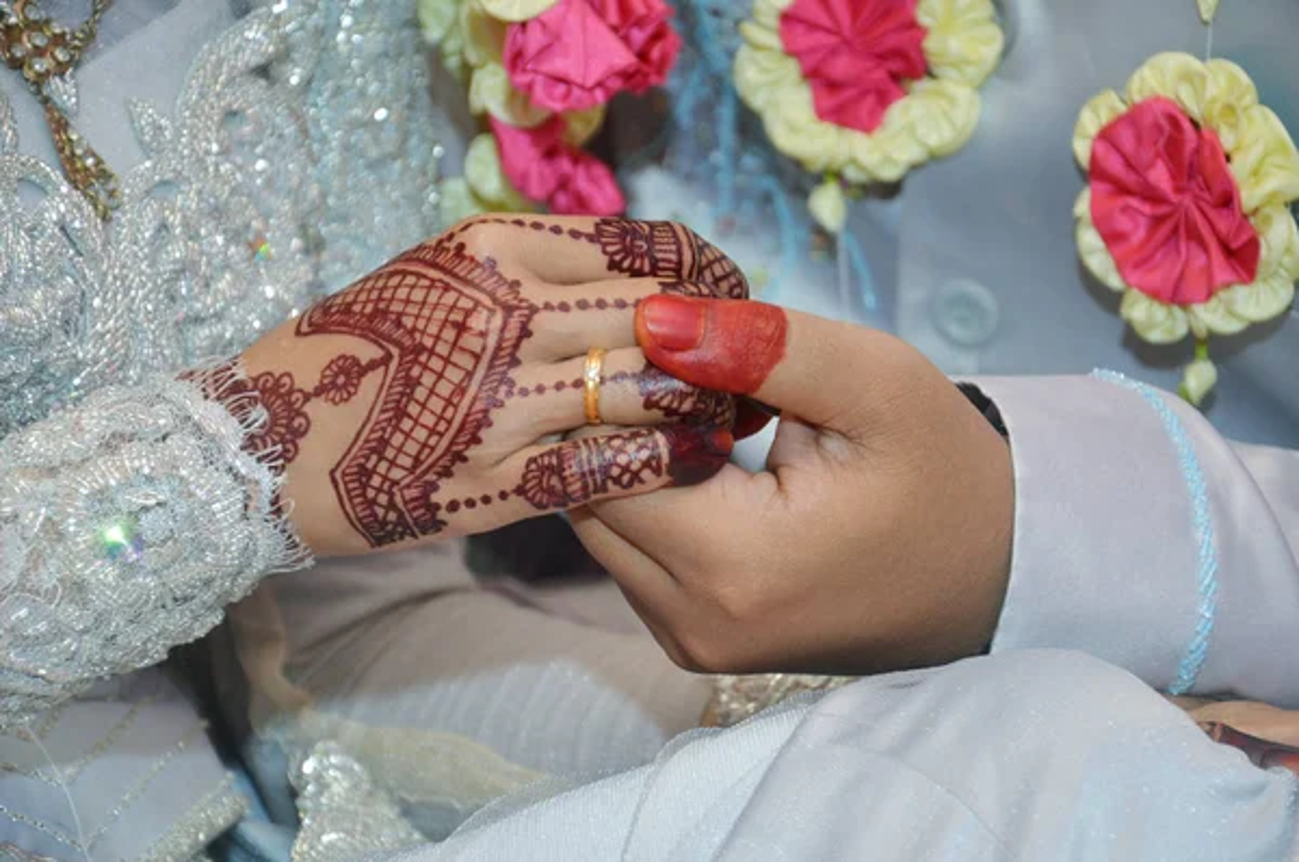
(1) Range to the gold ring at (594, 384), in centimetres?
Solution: approx. 51.4 centimetres
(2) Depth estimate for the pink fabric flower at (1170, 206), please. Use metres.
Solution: approx. 0.641 metres
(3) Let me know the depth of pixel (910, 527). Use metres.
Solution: approx. 0.542 metres
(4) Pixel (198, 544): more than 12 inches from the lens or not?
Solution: yes
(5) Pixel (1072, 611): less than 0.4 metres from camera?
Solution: no
